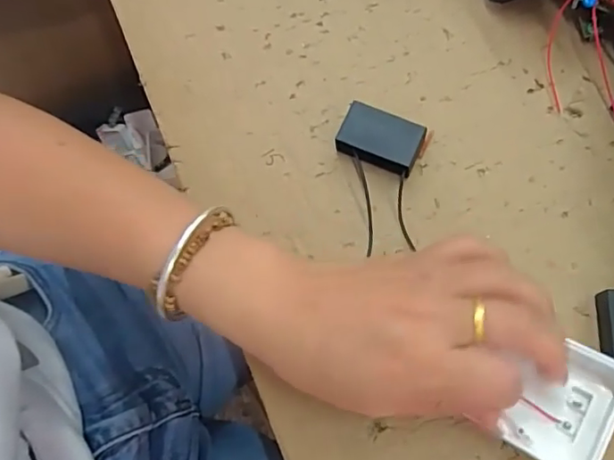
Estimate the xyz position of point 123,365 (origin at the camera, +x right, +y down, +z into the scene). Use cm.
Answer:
(-13.6, 10.3, 42.8)

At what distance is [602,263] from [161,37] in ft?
1.02

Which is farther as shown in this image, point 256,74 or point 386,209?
point 256,74

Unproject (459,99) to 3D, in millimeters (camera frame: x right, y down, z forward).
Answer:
(98, -84, 325)

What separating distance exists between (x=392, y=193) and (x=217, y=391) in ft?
0.92

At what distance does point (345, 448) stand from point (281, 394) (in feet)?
0.14

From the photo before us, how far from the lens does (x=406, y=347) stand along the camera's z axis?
20.7cm

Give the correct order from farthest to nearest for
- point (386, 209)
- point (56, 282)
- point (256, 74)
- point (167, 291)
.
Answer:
1. point (56, 282)
2. point (256, 74)
3. point (386, 209)
4. point (167, 291)

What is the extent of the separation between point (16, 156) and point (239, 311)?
13.0 centimetres

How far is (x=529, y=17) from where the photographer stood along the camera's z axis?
0.34 metres

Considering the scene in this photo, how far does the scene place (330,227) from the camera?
307 mm

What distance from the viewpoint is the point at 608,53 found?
0.33 metres

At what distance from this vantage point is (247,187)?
1.052ft

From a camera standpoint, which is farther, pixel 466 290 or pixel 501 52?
pixel 501 52

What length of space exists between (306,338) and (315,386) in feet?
0.07

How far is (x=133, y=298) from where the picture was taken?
44.2cm

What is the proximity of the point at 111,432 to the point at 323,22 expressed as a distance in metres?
0.31

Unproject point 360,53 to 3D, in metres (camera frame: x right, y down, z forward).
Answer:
(0.037, -0.115, 0.340)

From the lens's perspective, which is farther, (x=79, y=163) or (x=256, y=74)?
(x=256, y=74)

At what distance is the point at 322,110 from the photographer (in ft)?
1.08

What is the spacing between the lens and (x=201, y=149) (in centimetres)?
33.3

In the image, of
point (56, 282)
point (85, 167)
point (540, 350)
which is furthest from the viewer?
point (56, 282)

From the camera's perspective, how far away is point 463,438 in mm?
265
